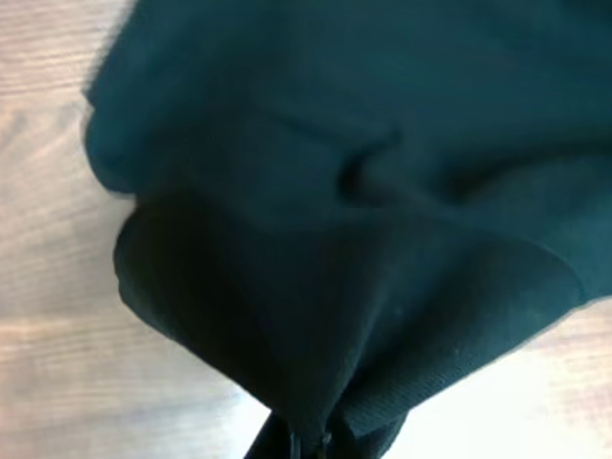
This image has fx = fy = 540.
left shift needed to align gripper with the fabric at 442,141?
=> Nope
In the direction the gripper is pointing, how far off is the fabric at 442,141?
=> 23.3 cm
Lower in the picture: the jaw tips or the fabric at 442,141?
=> The jaw tips
